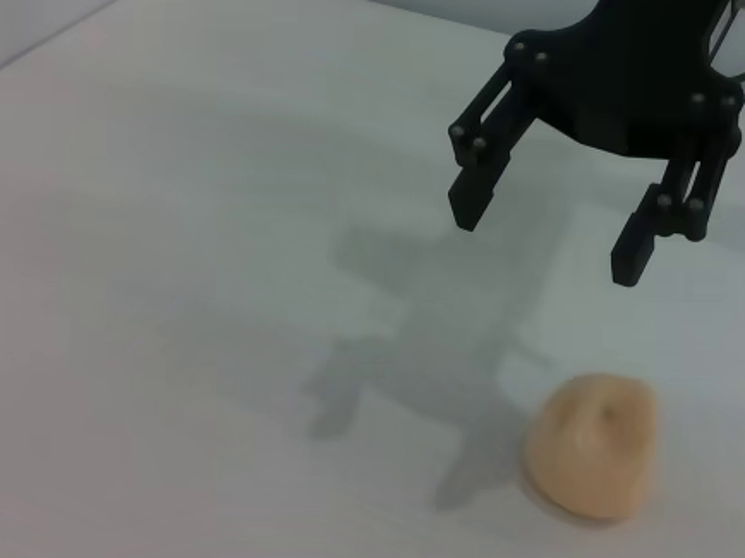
Query: Please work out how wide the pastry @ 594,445 is.
Result: approximately 5.5 centimetres
Query: Find the depth of the pastry @ 594,445.
Result: approximately 41.7 centimetres
